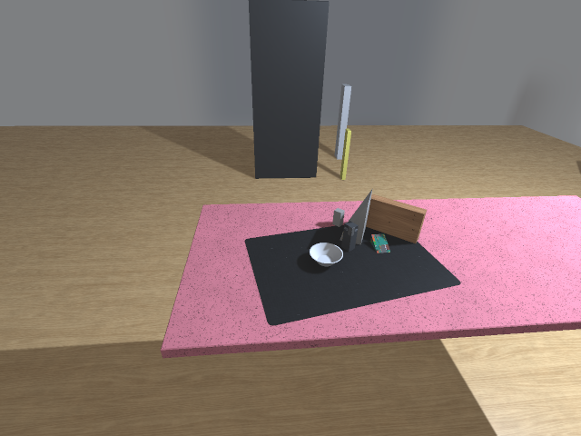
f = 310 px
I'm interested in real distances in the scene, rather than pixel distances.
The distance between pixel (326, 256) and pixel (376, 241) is 17cm.
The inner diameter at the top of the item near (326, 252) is 9cm.
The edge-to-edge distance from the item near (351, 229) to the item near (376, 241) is 6cm.
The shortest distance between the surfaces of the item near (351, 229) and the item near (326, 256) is 4cm.
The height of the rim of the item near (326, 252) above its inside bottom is 3cm.
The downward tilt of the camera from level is 32 deg.
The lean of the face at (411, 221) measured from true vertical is 1 deg.
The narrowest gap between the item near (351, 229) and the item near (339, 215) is 9cm.
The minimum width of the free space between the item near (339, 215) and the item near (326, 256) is 14cm.
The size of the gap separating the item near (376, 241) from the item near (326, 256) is 12cm.
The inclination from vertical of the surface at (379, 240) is 66 deg.
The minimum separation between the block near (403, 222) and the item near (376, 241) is 4cm.
